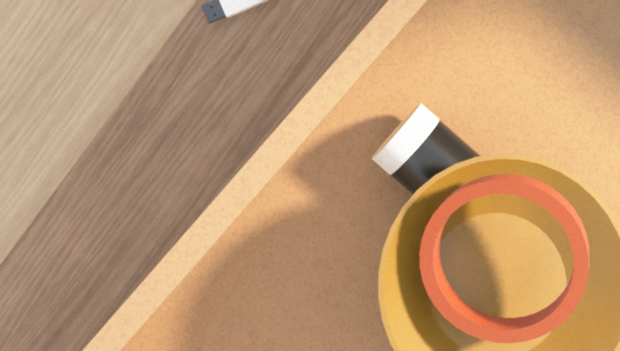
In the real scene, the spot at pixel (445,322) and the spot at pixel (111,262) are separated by 21.9 centimetres, point to point.
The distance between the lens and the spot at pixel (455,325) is 55.5 centimetres.
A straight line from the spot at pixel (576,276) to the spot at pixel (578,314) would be 6.3 centimetres long.
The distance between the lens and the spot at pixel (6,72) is 154.5 centimetres.
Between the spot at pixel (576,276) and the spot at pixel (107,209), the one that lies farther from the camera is the spot at pixel (107,209).
